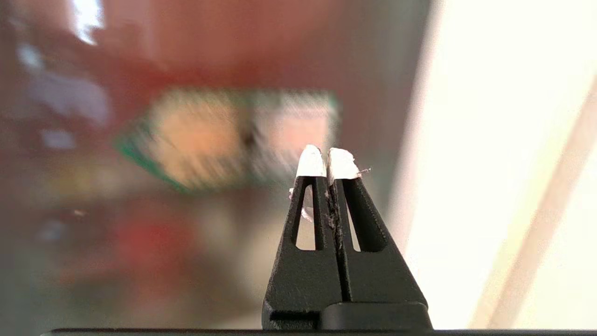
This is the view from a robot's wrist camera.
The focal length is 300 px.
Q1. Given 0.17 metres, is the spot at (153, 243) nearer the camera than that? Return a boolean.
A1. false

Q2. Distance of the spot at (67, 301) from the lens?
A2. 40.4 centimetres

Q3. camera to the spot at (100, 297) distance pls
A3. 41.8 centimetres

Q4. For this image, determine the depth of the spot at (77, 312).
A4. 41.5 centimetres

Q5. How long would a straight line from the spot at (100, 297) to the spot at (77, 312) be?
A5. 3.6 centimetres

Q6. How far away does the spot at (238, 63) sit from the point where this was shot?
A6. 36.7 centimetres

